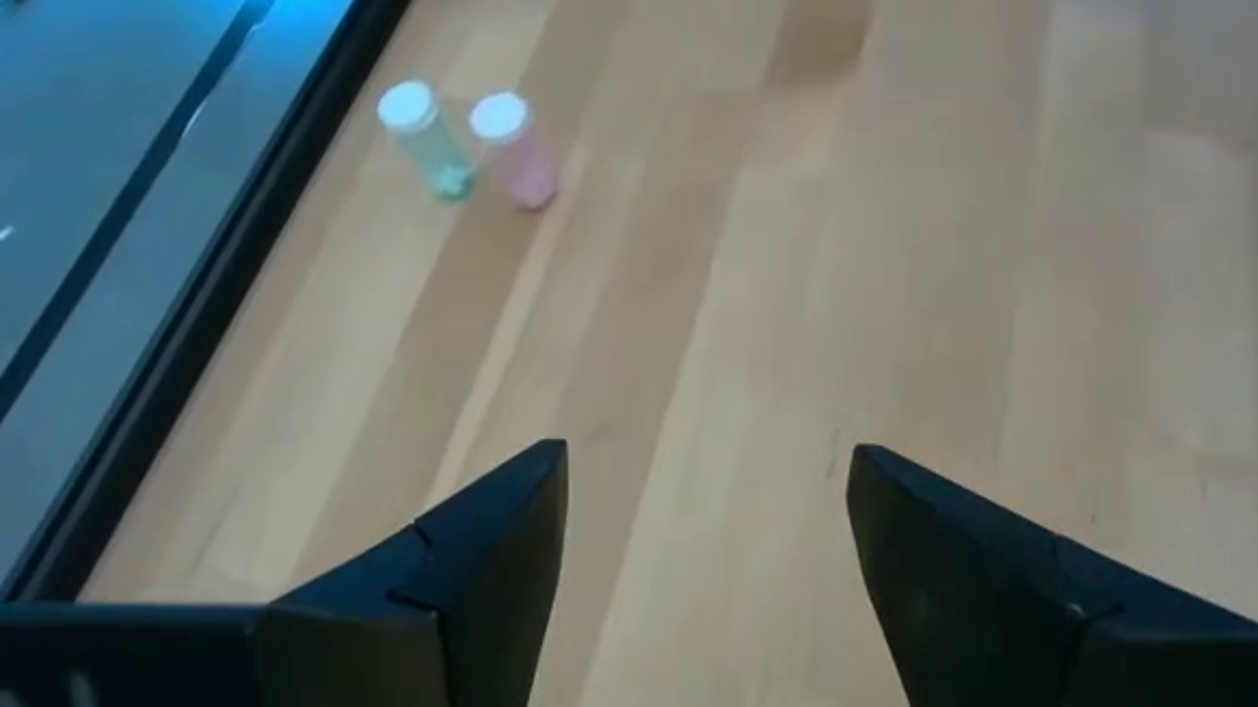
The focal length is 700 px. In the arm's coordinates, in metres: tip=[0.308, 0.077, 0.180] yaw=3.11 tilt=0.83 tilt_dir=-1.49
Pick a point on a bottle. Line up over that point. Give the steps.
Bottle: pixel (409, 111)
Going straight down, the gripper lands at: (737, 622)
Offset right in the image ≈ -0.140 m
Offset up in the image ≈ 0.222 m
Image right, in the arm's axes = (cos(yaw), sin(yaw)) = (cos(3.11), sin(3.11)) = (-1.000, 0.032)
Image up, in the arm's axes = (-sin(yaw), cos(yaw)) = (-0.032, -1.000)
Move = offset right * image right + offset up * image up = -0.140 * (-1.000, 0.032) + 0.222 * (-0.032, -1.000) = (0.133, -0.226) m
Target = tip + move = (0.308, 0.077) + (0.133, -0.226) = (0.441, -0.149) m
Length of the move = sqrt(0.133^2 + (-0.226)^2) = 0.262 m
Lined up to begin with (within 0.02 m)? 0.262 >= 0.02, so no
